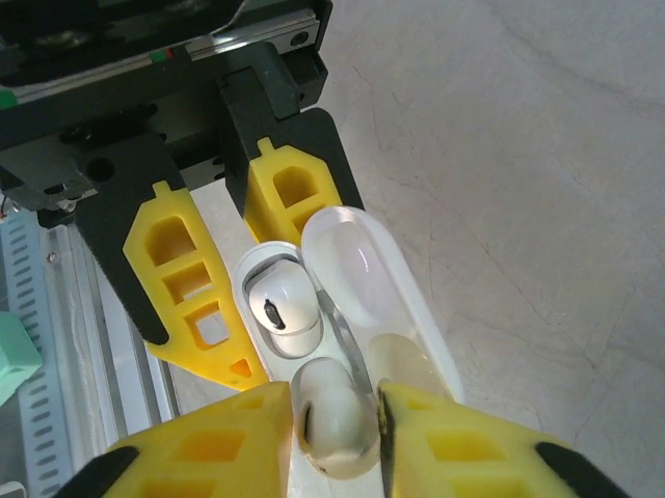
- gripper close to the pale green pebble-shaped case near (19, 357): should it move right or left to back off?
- Right
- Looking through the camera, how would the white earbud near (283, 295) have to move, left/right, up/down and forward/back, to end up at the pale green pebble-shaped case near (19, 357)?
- Left 23.5 cm, down 7.5 cm and forward 23.0 cm
